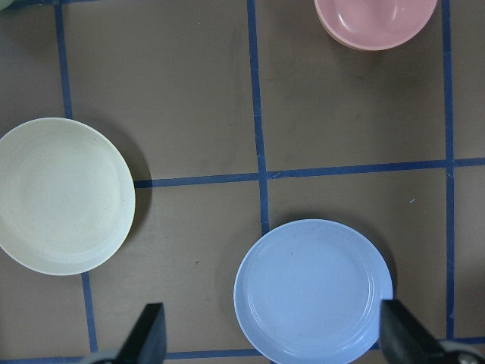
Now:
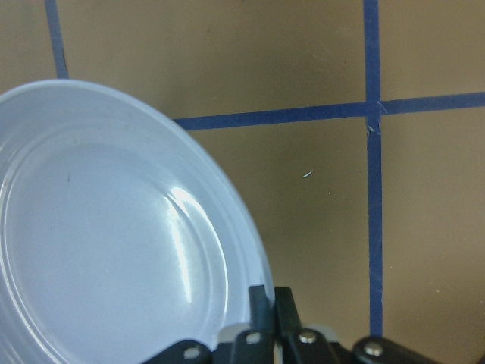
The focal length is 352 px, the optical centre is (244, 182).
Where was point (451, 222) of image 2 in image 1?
out of view
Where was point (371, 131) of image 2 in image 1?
[448, 176]
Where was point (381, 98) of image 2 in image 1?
[454, 158]
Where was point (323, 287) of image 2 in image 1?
[419, 270]
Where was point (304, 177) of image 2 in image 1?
[410, 202]
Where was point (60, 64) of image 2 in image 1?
[258, 132]
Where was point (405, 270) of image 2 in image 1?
[466, 257]
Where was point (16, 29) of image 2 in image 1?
[230, 109]
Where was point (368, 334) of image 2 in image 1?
[445, 299]
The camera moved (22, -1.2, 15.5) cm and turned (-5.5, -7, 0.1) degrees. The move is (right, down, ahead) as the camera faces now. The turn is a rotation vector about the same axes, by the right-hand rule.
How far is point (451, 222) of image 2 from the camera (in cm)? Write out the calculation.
Same point in image 1: out of view, so can't triangulate
Estimated depth ~ 25.8 cm
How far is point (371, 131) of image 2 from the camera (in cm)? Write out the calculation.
Same point in image 1: (448, 176)
Lens distortion: small
With the camera's turn undone = (448, 176) rotated by (5.5, 7, -0.1) degrees = (512, 140)
Parallax in x = 512 - 371 = 141 px
Pixels from centre = 512 - 244 = 268 px
Depth = (focal length * move right - pixels from centre * move ahead) / parallax = (352 * 22 - 268 * 15.5) / 141 = (7744 - 4154) / 141 = 3590 / 141 = 25.5 cm
